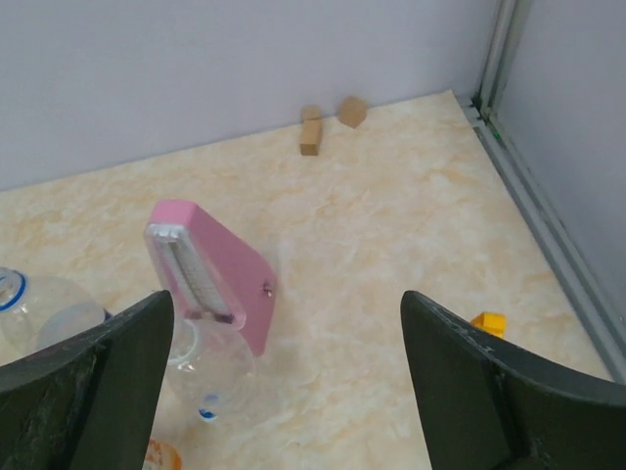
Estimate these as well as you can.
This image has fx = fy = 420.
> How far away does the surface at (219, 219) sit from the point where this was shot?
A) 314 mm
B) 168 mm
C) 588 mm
C)
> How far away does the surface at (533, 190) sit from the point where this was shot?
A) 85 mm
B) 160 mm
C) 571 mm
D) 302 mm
C)
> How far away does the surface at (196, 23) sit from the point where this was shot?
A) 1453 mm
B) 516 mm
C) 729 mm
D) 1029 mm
B)
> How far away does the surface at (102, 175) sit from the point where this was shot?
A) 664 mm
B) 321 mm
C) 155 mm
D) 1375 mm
A)
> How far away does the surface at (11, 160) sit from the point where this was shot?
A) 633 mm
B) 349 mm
A)
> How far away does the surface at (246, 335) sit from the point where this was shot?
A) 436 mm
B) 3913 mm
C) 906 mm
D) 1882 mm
A)
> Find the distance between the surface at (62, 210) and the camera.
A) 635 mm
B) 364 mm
A)
